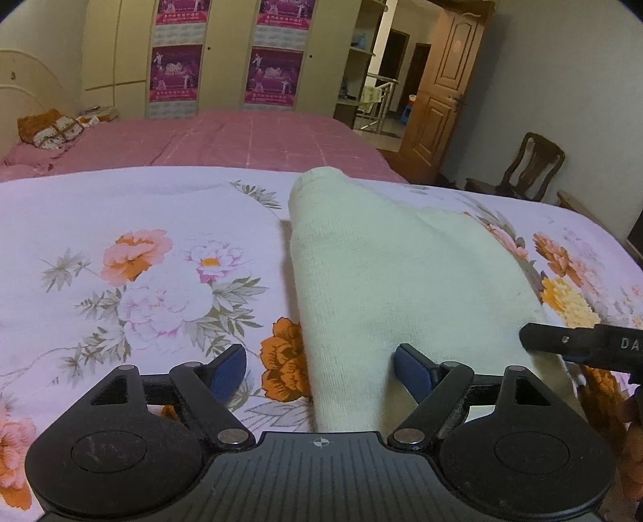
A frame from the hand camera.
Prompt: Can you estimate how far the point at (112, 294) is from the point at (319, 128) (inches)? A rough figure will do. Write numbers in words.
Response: Sixty-two inches

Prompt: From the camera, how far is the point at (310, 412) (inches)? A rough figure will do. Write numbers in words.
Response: Six inches

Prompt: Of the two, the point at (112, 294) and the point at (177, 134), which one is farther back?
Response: The point at (177, 134)

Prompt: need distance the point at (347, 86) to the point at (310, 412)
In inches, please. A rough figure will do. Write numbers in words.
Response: One hundred thirteen inches

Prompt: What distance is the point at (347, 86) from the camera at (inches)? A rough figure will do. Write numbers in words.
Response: Ninety-three inches

